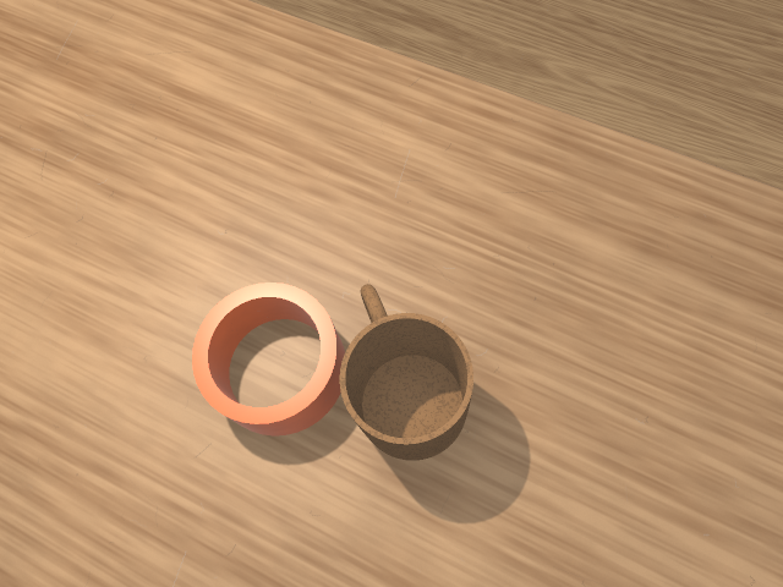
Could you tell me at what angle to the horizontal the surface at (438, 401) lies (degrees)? 0
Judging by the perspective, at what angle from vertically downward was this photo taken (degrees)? 21
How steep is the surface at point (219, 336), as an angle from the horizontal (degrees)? 90
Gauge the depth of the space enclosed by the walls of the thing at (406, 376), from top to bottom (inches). 3.1
